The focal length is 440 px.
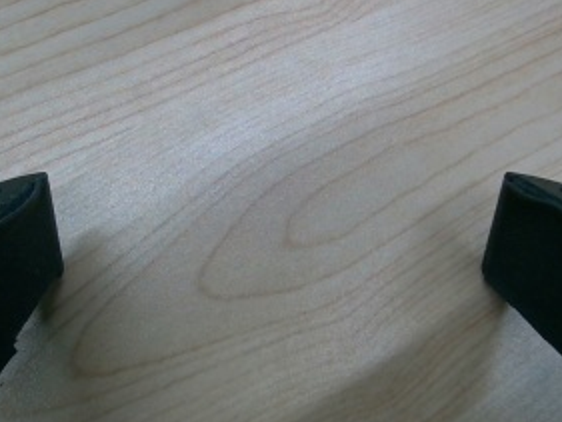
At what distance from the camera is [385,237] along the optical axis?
0.110 m

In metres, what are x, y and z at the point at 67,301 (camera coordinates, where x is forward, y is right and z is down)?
(0.096, -0.049, 0.021)

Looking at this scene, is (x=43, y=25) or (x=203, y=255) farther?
(x=43, y=25)

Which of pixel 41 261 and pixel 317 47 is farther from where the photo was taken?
pixel 317 47

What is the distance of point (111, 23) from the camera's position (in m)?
0.127

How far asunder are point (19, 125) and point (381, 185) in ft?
0.323

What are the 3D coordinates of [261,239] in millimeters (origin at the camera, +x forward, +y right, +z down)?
(107, -5, 7)

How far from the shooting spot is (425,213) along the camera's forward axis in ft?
0.373

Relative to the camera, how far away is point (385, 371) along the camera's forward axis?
9.9 cm

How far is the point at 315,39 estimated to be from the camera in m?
0.132

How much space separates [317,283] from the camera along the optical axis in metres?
0.104

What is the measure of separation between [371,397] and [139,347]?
5.2 cm

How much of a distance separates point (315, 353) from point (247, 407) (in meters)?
0.019

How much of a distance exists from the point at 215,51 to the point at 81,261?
0.233 ft

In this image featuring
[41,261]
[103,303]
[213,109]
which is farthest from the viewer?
[213,109]

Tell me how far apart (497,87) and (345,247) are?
0.226 feet

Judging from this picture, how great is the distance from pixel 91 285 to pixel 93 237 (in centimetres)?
1.2

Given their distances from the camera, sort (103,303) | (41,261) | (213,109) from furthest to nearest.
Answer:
(213,109) → (103,303) → (41,261)

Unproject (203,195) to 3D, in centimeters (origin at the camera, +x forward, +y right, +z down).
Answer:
(10.9, -2.0, -0.4)

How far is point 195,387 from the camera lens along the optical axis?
0.093 m

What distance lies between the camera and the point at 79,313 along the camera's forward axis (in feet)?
0.314

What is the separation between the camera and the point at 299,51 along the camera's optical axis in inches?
5.09
